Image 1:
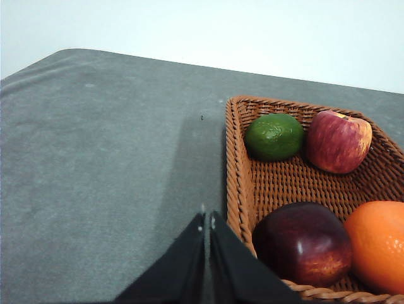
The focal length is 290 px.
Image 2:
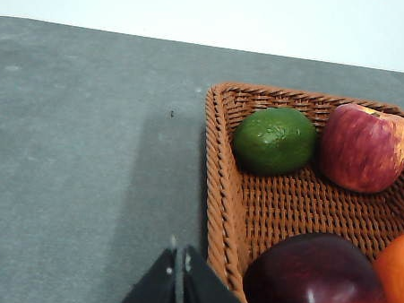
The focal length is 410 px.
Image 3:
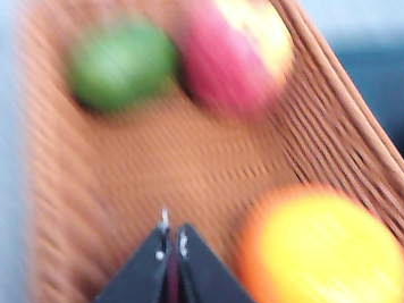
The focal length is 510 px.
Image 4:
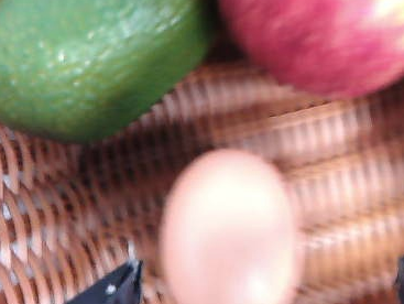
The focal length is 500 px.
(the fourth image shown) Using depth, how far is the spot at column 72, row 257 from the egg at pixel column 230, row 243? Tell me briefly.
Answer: Close to 6.4 cm.
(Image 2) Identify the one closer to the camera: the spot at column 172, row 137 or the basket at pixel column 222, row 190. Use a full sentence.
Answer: The nearer one is the basket at pixel column 222, row 190.
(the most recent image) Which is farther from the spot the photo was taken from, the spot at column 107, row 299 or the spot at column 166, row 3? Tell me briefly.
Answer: The spot at column 166, row 3 lies farther out.
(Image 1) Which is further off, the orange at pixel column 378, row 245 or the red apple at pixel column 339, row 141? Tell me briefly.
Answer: I think the red apple.
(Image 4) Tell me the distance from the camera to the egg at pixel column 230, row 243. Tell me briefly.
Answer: About 14.5 cm.
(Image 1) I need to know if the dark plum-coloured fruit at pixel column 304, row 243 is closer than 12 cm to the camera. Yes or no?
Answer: No.
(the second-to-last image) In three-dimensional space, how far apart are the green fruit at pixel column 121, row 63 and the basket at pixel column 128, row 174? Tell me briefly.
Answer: Best guess: 7.0 cm.
